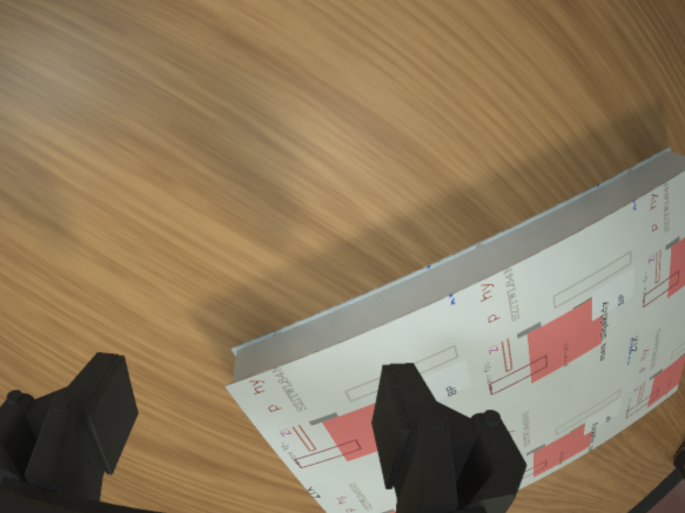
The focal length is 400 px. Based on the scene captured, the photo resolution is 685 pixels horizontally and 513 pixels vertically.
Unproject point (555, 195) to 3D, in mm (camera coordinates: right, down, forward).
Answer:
(91, -26, 154)

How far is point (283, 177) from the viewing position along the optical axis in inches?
5.33

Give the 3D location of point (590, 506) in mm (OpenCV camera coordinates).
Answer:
(261, 244, 297)

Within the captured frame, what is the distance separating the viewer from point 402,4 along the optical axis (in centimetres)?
11.7

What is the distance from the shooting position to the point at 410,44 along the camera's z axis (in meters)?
0.123

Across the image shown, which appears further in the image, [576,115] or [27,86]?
[576,115]

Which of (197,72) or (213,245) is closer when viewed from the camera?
(197,72)

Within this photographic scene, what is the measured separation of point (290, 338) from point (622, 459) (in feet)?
1.087

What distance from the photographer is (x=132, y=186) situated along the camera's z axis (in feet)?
0.418

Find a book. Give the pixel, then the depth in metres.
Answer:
(498, 337), 0.146 metres

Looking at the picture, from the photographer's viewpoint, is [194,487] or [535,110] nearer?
[535,110]

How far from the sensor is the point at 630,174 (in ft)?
0.501

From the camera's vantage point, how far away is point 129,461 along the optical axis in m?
0.182

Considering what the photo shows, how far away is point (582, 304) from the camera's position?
0.485 feet

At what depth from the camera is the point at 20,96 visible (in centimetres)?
10.5

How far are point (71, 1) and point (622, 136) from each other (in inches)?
9.04

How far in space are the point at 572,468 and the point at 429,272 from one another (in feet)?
0.781

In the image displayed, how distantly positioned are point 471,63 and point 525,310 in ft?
0.304
